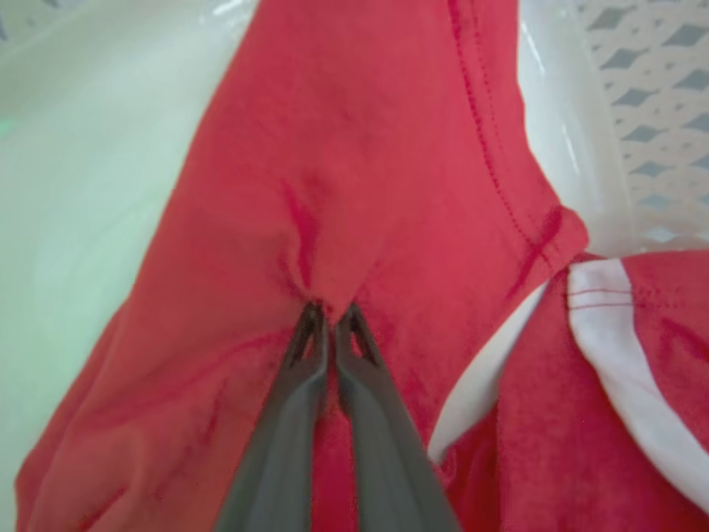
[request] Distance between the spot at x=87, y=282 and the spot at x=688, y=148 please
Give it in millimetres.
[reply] about 183 millimetres
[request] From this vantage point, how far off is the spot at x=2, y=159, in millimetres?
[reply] about 85 millimetres
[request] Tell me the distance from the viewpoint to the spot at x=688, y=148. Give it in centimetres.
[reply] about 11.3 centimetres
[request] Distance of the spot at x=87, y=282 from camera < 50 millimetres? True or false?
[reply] false
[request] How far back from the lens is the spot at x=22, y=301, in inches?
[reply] about 3.7 inches
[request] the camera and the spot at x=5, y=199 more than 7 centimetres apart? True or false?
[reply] true
